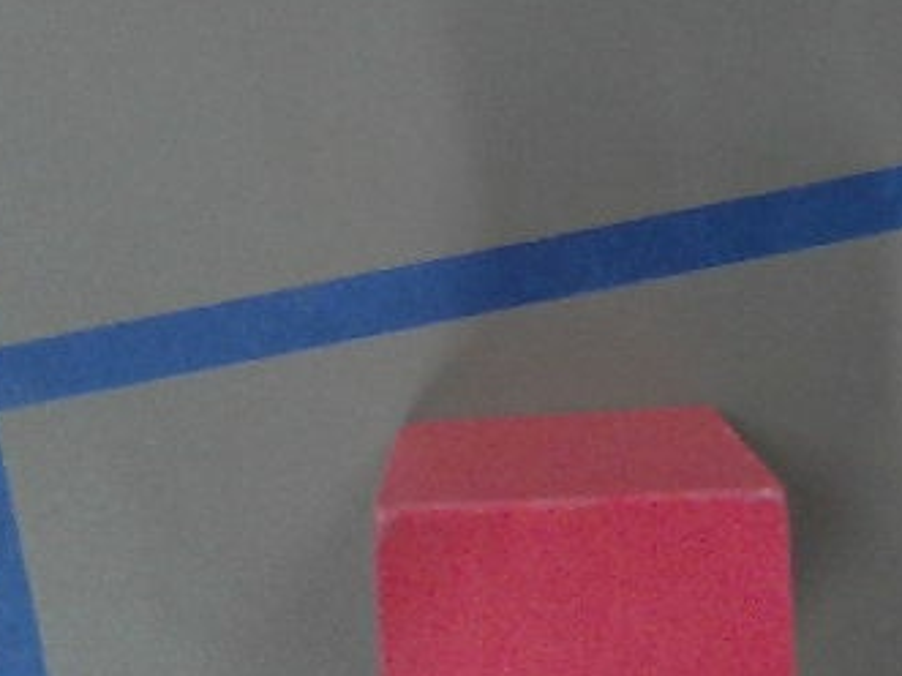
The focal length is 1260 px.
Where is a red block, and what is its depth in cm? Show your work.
Position in the image: (581, 568)
Edges: (379, 626), (790, 609)
Size in pixels = √((790 - 379)² + (626 - 609)²) = 411 px
Actual size ≈ 5.0 cm
Distance from the camera = focal length × actual size / size in pixels = 1260 × 5.0 / 411 = 15.3 cm
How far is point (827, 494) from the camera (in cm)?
20.5
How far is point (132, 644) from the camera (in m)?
0.21
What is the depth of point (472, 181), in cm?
20.3
